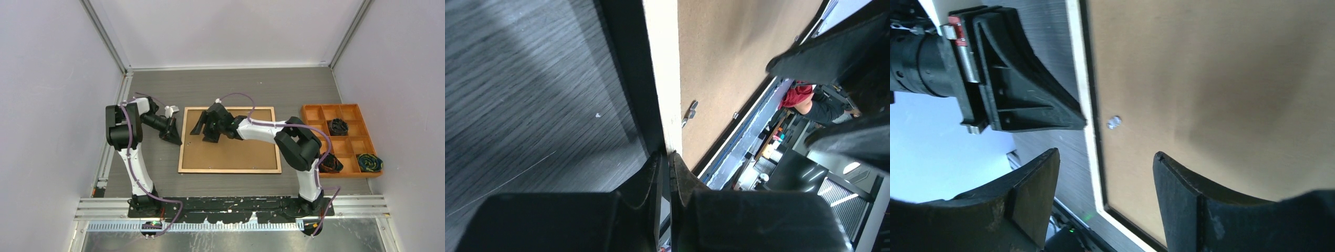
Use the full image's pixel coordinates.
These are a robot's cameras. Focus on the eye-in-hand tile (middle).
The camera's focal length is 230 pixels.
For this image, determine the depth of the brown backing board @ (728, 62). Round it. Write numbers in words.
eighteen centimetres
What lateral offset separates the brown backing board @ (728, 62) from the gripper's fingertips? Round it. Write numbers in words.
right: five centimetres
